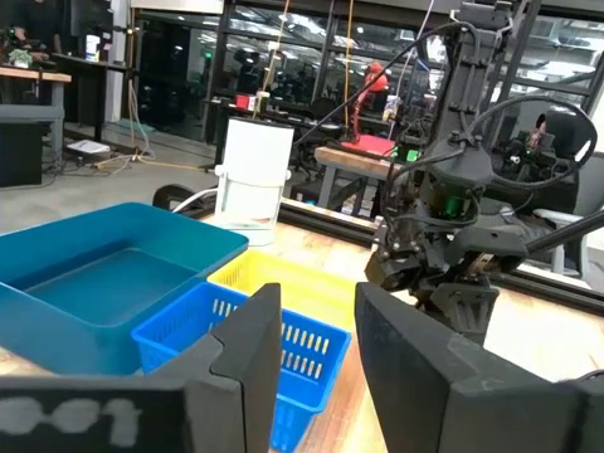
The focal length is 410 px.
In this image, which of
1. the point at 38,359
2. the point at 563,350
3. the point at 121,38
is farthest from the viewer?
the point at 121,38

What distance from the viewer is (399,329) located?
0.078 meters

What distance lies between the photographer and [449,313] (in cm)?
39.7

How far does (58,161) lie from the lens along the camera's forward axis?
130.79 inches

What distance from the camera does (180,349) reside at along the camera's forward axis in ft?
1.170

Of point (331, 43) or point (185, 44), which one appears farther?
point (185, 44)

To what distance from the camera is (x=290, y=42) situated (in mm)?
3623

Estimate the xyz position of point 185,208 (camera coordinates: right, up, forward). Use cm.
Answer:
(-21.0, 3.3, 72.5)

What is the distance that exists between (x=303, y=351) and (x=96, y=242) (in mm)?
302

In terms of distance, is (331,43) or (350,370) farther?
(331,43)

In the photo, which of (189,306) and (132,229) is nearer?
(189,306)

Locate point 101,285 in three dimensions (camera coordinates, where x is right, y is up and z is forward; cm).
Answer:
(-23.1, -6.7, 45.8)

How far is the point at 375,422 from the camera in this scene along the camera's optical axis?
0.346 m

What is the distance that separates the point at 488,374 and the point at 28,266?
469mm

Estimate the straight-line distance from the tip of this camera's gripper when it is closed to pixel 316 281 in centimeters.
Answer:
37.7

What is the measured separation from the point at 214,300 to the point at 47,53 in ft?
11.978

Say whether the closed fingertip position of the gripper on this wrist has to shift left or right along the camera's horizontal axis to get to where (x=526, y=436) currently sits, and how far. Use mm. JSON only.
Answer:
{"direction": "right", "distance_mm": 19}

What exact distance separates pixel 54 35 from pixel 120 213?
143.60 inches

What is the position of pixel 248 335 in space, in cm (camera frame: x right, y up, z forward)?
(-1.0, -2.0, 7.3)

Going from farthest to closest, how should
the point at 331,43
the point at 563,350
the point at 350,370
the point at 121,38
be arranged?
the point at 121,38
the point at 331,43
the point at 563,350
the point at 350,370

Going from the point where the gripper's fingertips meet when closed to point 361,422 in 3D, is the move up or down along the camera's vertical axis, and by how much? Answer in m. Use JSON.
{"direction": "down", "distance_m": 0.145}

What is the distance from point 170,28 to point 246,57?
100.0cm

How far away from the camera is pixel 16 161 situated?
2.811 meters

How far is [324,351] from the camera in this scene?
0.364 m

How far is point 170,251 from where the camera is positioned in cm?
54.2

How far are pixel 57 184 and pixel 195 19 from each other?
6.970 ft

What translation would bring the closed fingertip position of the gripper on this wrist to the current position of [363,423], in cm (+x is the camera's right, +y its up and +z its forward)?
(4.5, -14.6, 23.2)
